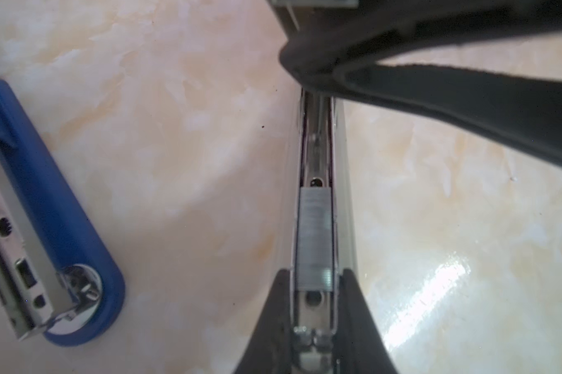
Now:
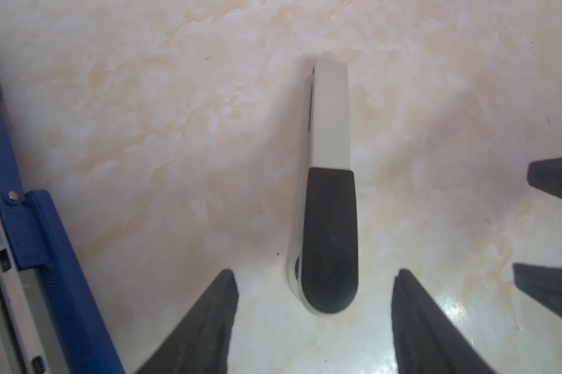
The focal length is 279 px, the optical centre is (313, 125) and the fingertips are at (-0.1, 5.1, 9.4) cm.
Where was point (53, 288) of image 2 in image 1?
[17, 165]
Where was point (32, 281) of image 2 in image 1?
out of view
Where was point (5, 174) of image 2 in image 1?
out of view
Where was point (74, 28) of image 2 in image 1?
out of view
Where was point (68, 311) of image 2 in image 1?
[36, 188]
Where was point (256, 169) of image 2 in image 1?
[233, 50]
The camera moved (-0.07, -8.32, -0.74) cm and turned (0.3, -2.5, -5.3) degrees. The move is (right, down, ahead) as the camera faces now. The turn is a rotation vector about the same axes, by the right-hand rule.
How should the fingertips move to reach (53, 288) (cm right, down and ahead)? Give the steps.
Same point in image 1: (17, 165)
Lens distortion: small
Without the rotation = (17, 165) rotated by (-0.3, 2.5, 5.3) degrees = (39, 139)
Disparity in y = 139 − 288 = -149 px
Pixels from centre = 139 − 125 = 14 px
Depth = (focal length × move down − pixels from centre × move ahead) ÷ disparity = (279 × (-8.32) − 14 × (-0.74)) ÷ (-149) = (-2321.28 − (-10.36)) ÷ (-149) = -2310.92 ÷ (-149) = 15.5 cm
Right of the camera ≈ -14.5 cm
Down from the camera ≈ 8.5 cm
From the fingertips = (right, down, depth) − fingertips = (-14.5, 8.5, 15.5) − (-0.1, 5.1, 9.4) = (-14.4, 3.4, 6.1) cm
Is that point where the fingertips would close? no
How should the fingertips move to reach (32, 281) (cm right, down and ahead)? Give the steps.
Same point in image 1: out of view, so can't triangulate
Estimated depth ≈ 15.4 cm
Right of the camera ≈ -15.6 cm
Down from the camera ≈ 8.1 cm
From the fingertips = (right, down, depth) − fingertips = (-15.6, 8.1, 15.4) − (-0.1, 5.1, 9.4) = (-15.5, 3.0, 6.0) cm
Is that point where the fingertips would close? no
